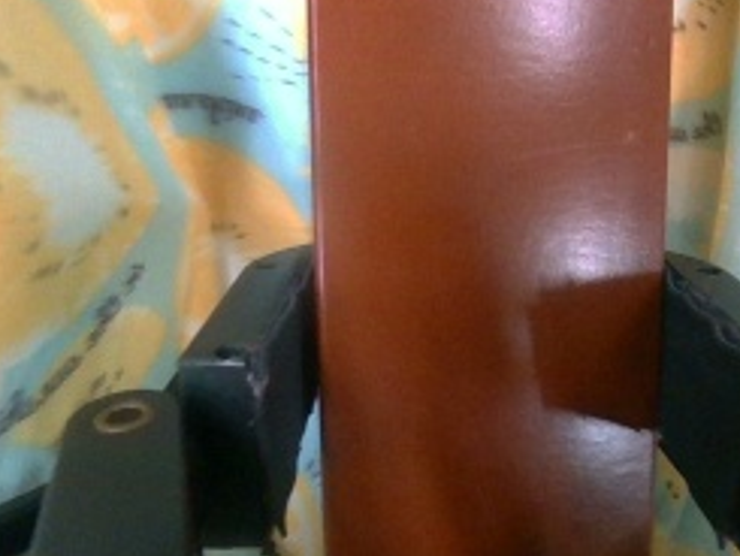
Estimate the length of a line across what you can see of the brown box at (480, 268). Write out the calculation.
Physical size: about 4.6 cm
Edges: (318, 268), (659, 268)
Size in the image = 659 - 318 = 341 px
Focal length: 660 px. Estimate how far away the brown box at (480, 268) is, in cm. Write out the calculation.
Distance = focal length * physical size / size in the image = 660 * 4.6 / 341 = 8.9 cm
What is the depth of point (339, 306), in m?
0.086
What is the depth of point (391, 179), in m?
0.085
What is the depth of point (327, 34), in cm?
8.3
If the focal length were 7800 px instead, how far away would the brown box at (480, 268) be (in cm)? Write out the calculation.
Distance = focal length * physical size / size in the image = 7800 * 4.6 / 341 = 105.2 cm
